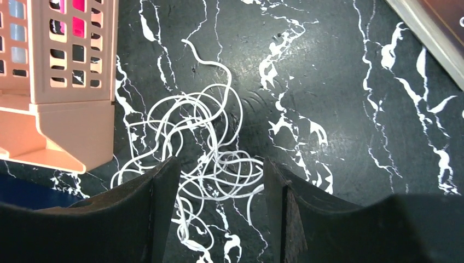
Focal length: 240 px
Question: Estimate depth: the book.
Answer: Approx. 0.185 m.

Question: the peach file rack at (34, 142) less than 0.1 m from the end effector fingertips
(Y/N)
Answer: N.

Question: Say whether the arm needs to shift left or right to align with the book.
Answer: Right.

